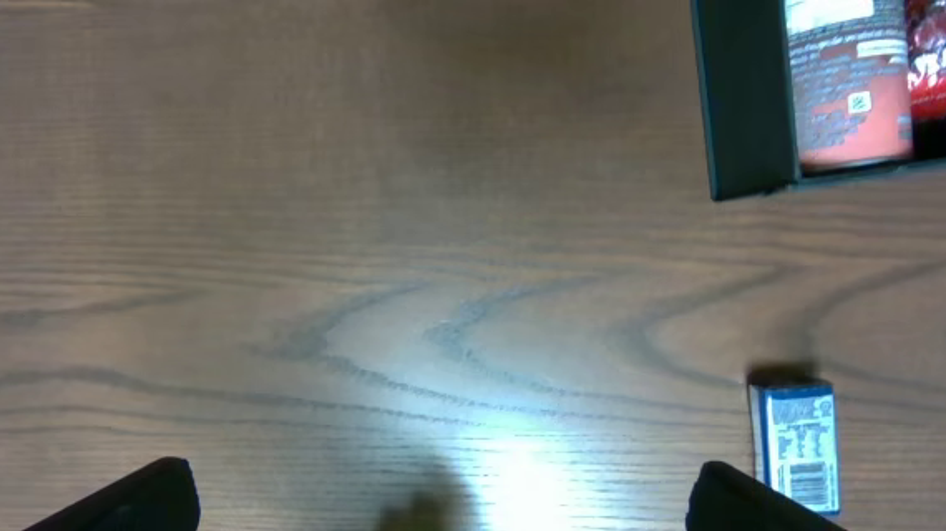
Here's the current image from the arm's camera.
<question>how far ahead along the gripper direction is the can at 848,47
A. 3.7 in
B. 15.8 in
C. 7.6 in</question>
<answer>C.</answer>
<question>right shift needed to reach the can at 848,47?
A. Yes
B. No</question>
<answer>A.</answer>
